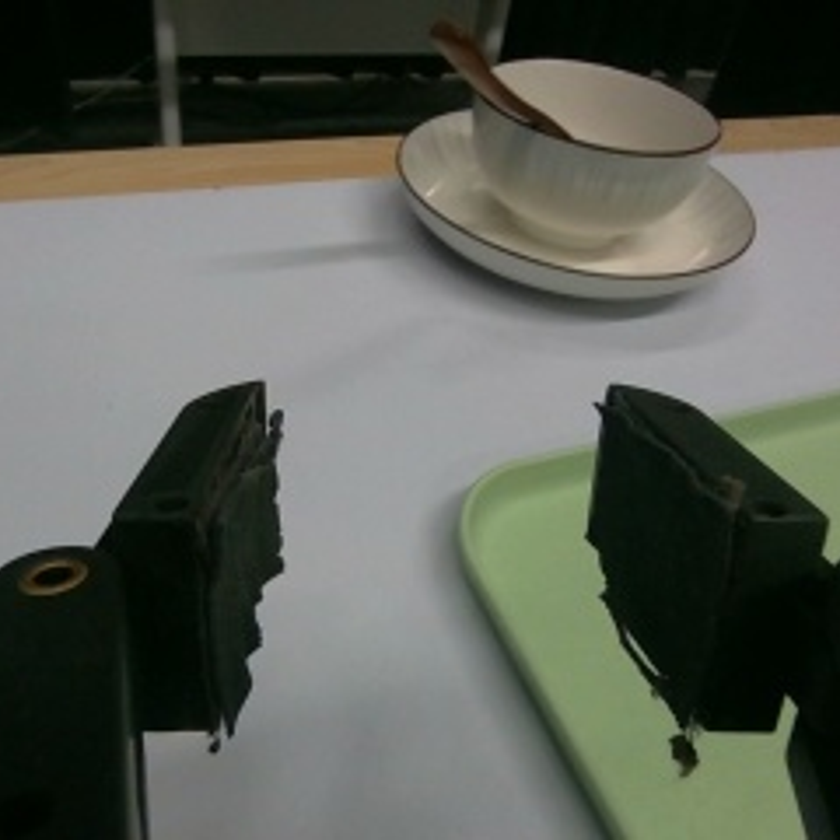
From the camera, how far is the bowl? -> ~13.0 inches.
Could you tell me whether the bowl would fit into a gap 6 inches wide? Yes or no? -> Yes.
